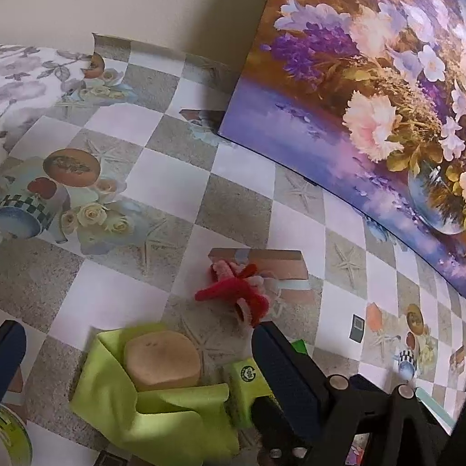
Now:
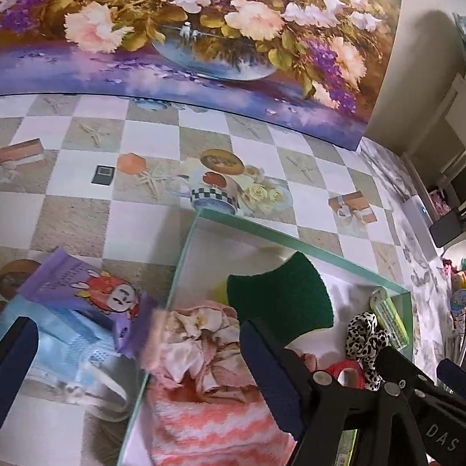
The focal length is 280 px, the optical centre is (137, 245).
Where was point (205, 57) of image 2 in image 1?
[432, 204]
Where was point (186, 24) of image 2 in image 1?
[438, 168]
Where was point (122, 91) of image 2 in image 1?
[360, 205]
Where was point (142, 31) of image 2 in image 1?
[408, 156]
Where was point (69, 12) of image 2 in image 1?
[359, 90]
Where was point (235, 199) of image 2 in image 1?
[416, 362]
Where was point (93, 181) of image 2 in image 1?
[350, 335]
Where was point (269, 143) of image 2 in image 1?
[435, 296]
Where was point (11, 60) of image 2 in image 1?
[263, 102]
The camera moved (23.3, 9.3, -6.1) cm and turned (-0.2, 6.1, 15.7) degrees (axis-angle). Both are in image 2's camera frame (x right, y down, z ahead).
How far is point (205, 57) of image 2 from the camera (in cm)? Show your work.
Same point in image 1: (432, 204)
Lens distortion: too large to triangulate
Depth by eye ≈ 29.2 cm
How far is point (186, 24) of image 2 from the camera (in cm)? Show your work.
Same point in image 1: (438, 168)
Lens distortion: too large to triangulate
Depth by eye ≈ 26.1 cm
